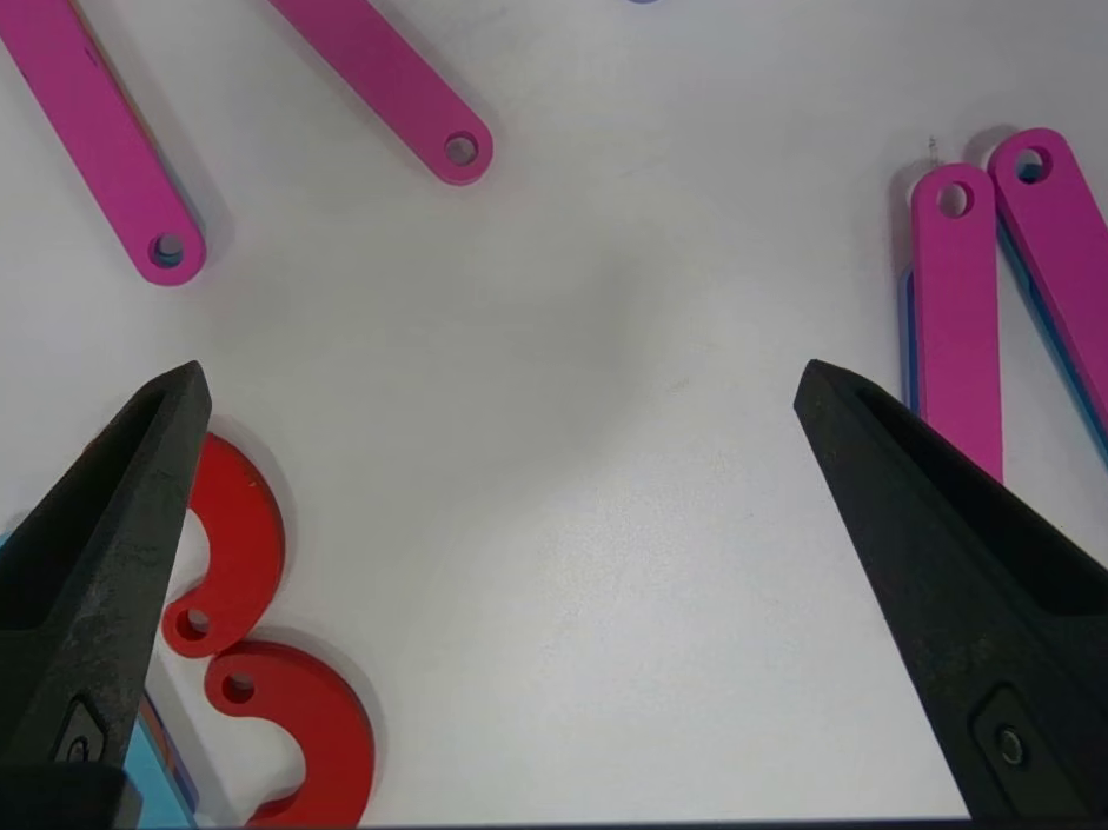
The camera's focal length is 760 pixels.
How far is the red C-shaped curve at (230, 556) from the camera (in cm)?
22.4
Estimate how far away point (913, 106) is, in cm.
20.4
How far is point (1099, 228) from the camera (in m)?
0.196
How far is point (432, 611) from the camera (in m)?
0.224
